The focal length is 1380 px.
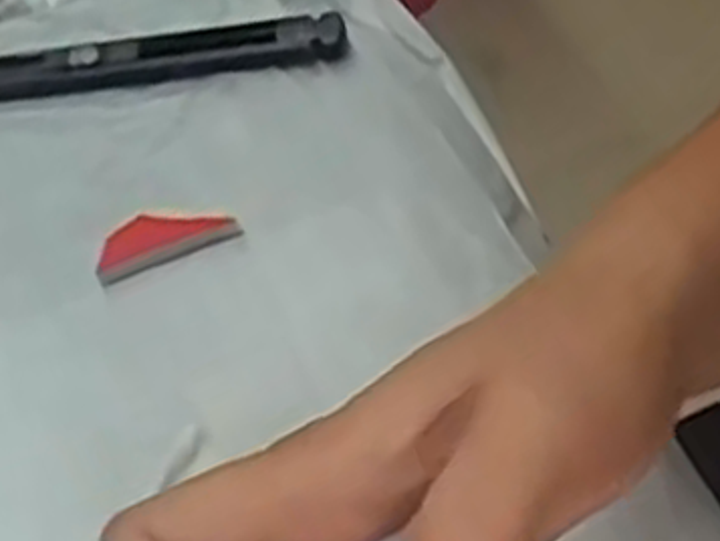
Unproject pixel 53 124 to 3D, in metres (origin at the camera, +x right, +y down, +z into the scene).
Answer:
(-0.090, -0.043, 0.408)

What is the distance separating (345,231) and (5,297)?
0.306 feet

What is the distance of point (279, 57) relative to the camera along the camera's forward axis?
41.0 cm

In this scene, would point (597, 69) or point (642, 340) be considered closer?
point (642, 340)

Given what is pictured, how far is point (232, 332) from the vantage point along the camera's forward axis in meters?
0.36

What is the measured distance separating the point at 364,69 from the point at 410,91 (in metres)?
0.02

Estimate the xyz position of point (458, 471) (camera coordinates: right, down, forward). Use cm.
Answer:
(1.5, 3.1, 21.3)

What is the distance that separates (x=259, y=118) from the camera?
0.40 meters

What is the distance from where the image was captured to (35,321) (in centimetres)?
36.8

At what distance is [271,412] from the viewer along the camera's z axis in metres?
0.34

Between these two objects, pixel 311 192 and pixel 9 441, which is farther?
pixel 311 192

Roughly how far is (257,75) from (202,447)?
0.12 m

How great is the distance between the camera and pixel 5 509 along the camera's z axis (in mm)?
332

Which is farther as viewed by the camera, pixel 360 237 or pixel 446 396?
pixel 360 237

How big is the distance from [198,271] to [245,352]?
32mm

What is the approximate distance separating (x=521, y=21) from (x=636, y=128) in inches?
9.71

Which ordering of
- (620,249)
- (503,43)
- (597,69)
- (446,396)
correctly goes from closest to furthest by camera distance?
(446,396), (620,249), (503,43), (597,69)

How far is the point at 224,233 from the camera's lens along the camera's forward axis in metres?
0.38

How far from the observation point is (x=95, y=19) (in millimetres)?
429

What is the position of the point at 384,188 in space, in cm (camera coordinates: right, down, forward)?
(0.7, -2.3, 38.2)

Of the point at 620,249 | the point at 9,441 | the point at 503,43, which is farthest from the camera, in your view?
the point at 503,43

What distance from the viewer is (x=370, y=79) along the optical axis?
41.0 cm

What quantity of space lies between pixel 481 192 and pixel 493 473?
0.571 feet
